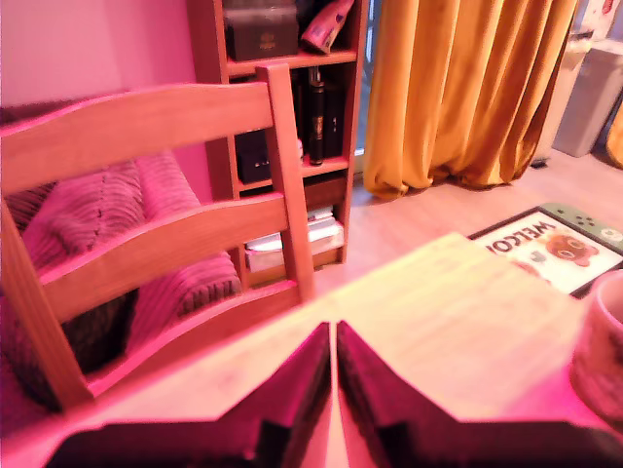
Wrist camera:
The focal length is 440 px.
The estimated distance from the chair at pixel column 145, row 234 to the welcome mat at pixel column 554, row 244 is 164.0 centimetres.
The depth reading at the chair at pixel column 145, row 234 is 45.4 centimetres.
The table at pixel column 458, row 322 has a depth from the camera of 38.2 centimetres.
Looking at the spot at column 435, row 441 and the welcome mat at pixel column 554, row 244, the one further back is the welcome mat at pixel column 554, row 244.
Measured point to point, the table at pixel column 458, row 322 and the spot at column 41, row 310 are 37.6 centimetres apart.
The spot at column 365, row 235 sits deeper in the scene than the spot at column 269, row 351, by 136.2 centimetres.
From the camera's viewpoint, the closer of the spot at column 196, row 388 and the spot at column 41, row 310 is the spot at column 196, row 388.
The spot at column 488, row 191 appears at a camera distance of 200.1 centimetres.
